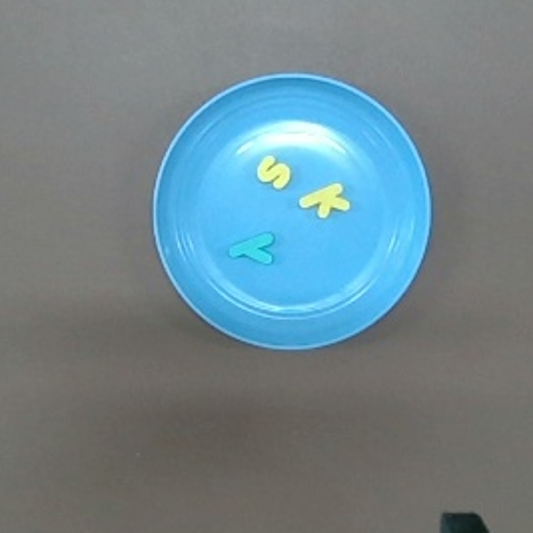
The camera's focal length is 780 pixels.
The estimated width of the blue plate at 290,210 is 19.7 centimeters.
Relative to the camera, the blue plate at 290,210 sits at a depth of 56.9 centimeters.
